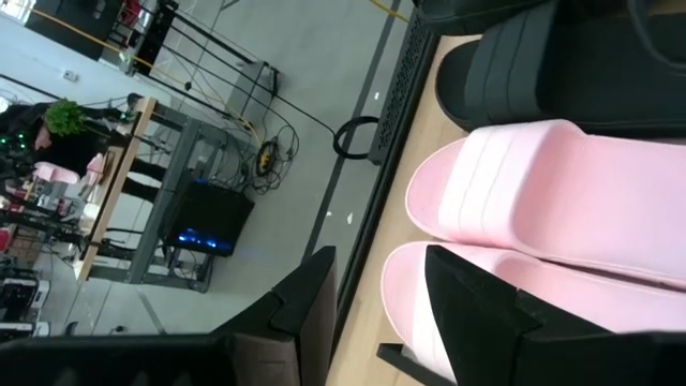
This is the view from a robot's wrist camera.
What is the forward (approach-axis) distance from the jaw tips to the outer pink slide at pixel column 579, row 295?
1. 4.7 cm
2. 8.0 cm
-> 2
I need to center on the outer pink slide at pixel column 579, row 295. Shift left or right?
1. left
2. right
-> 2
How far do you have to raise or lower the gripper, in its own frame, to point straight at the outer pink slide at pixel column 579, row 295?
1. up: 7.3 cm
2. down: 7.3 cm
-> 2
